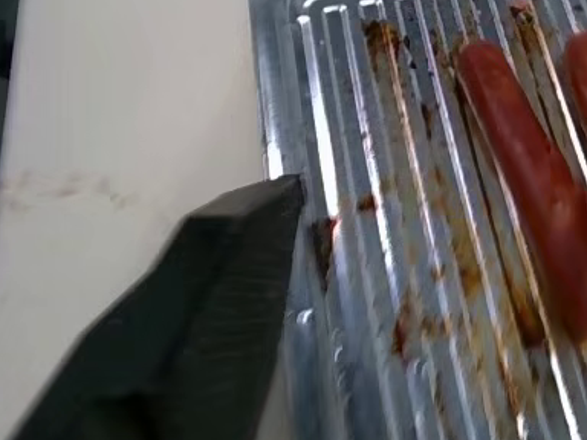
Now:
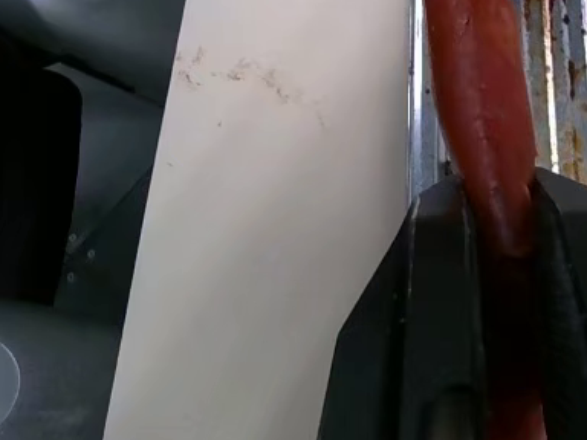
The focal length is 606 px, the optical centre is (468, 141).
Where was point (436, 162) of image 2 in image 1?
[300, 227]
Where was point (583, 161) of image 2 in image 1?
[449, 194]
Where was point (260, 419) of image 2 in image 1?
out of view
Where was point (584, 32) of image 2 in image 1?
[432, 74]
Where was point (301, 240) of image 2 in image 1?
hidden
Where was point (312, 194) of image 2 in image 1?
hidden
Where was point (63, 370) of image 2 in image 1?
out of view
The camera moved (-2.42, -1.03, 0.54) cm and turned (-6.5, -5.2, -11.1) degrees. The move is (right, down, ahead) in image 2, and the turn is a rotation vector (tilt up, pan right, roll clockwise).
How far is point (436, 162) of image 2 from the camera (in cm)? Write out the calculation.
In image 1: (300, 227)
Lens distortion: small
Corrected for the turn = (300, 227) rotated by (6.5, 5.2, 11.1) degrees = (352, 129)
Shift in x = 352 - 436 = -84 px
Pixels from centre = 352 - 468 = -116 px
Depth = (focal length * move right - pixels from centre * move ahead) / shift = (606 * (-2.42) - (-116) * 0.54) / (-84) = (-1466.52 - (-62.64)) / (-84) = -1403.88 / (-84) = 16.7 cm
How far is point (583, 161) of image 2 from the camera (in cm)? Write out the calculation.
In image 1: (449, 194)
Lens distortion: small
Corrected for the turn = (449, 194) rotated by (6.5, 5.2, 11.1) degrees = (501, 126)
Shift in x = 501 - 583 = -82 px
Pixels from centre = 501 - 468 = 33 px
Depth = (focal length * move right - pixels from centre * move ahead) / shift = (606 * (-2.42) - 33 * 0.54) / (-82) = (-1466.52 - 17.82) / (-82) = -1484.34 / (-82) = 18.1 cm
